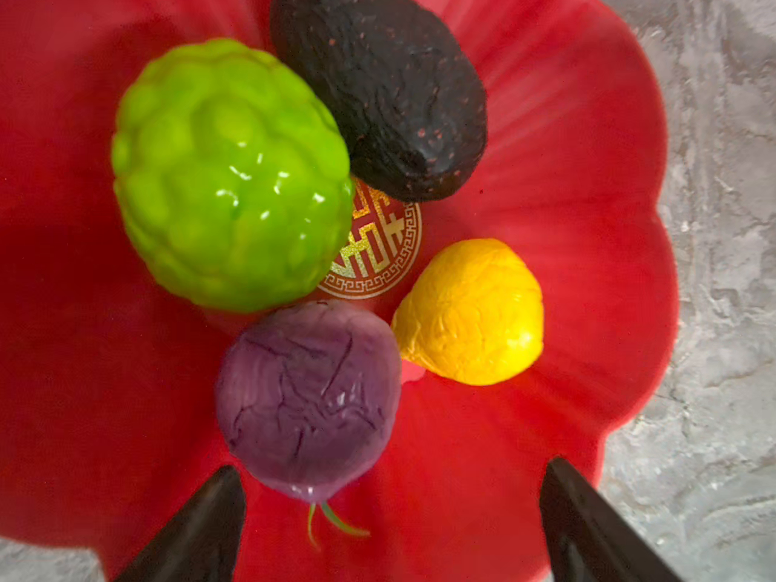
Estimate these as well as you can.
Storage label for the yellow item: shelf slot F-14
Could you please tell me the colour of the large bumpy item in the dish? Bright green
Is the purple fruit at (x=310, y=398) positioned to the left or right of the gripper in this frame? Left
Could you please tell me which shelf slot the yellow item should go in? Shelf slot F-14
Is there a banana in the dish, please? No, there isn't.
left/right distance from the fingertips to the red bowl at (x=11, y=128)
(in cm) Left by 10.1 cm
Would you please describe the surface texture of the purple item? Wrinkled and creased
